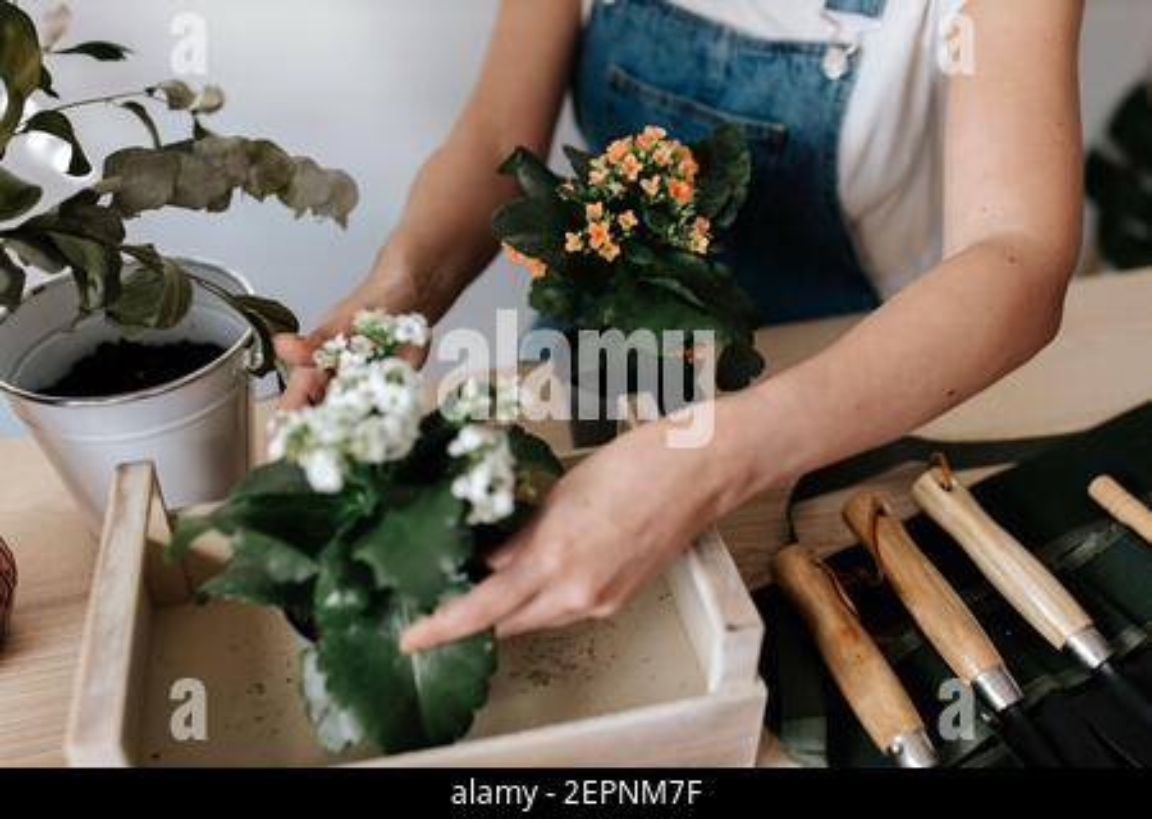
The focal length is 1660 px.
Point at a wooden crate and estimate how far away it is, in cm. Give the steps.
Pixel: (528, 710)
Edge pixels: (83, 648), (764, 689)
Apparent size = sqrt((764 - 83)**2 + (689 - 648)**2) = 682 px
Actual size ~ 32.0 cm
Depth = focal length * actual size / apparent size = 1660 * 32.0 / 682 = 77.9 cm
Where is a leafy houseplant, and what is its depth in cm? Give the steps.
Pixel: (380, 533)
Edge pixels: (359, 743), (400, 318)
Apparent size = sqrt((400 - 359)**2 + (743 - 318)**2) = 427 px
Actual size ~ 18.4 cm
Depth = focal length * actual size / apparent size = 1660 * 18.4 / 427 = 71.5 cm
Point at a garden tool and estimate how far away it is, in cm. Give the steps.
Pixel: (948, 625)
Edge pixels: (856, 495), (1050, 766)
Apparent size = sqrt((1050 - 856)**2 + (766 - 495)**2) = 333 px
Actual size ~ 16.5 cm
Depth = focal length * actual size / apparent size = 1660 * 16.5 / 333 = 82.3 cm
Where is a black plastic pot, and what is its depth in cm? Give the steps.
Pixel: (608, 392)
Edge pixels: (569, 403), (695, 374)
Apparent size = sqrt((695 - 569)**2 + (403 - 374)**2) = 129 px
Actual size ~ 6.9 cm
Depth = focal length * actual size / apparent size = 1660 * 6.9 / 129 = 88.8 cm
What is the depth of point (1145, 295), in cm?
112.2
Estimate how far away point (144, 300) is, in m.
0.84
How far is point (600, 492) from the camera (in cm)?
73.4
